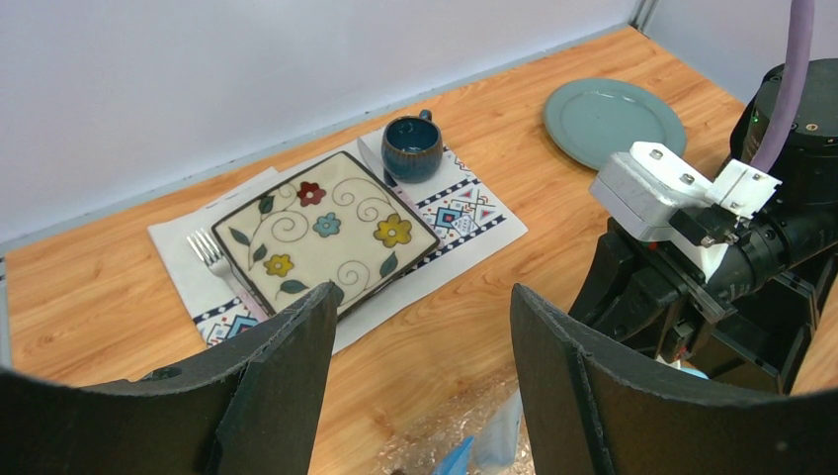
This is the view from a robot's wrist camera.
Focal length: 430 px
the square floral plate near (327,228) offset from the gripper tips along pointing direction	28.1 centimeters
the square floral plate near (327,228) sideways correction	left by 12.8 centimeters
